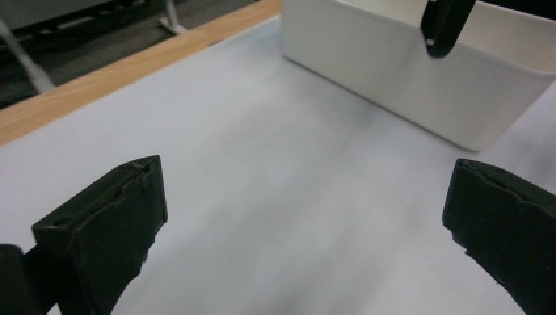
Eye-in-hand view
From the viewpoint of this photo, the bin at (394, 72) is 0.279 m away.
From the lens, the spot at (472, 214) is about 0.079 m away.
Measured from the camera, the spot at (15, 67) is 1.466 m away.
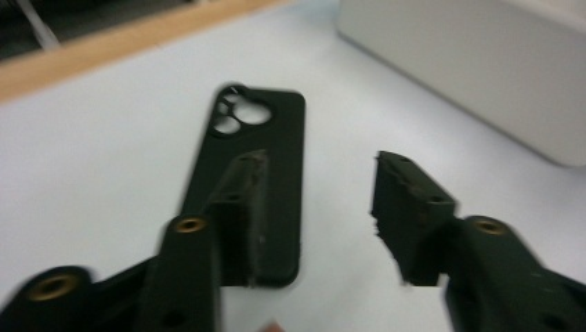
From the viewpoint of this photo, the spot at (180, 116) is 0.247 m away.
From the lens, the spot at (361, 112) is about 0.264 m away.
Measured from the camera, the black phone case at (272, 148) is 0.220 m away.
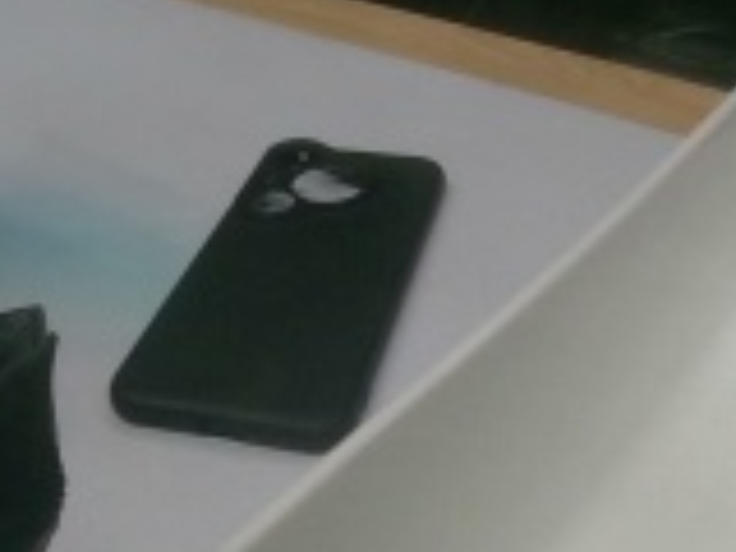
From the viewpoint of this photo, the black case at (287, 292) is 0.338 m away.
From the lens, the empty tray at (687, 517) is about 0.264 m away.
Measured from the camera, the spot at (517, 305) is 0.188 m away.
